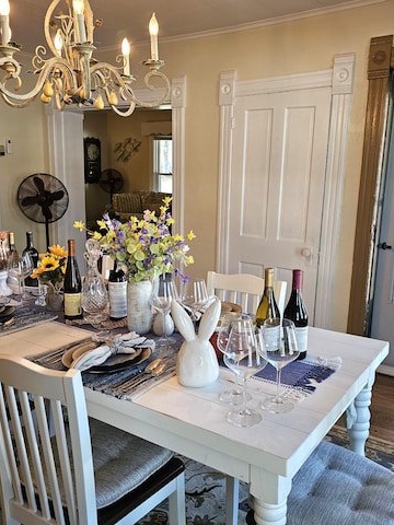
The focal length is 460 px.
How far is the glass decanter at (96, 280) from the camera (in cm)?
201.2
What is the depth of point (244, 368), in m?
1.317
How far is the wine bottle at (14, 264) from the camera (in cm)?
241.8
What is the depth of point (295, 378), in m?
1.531
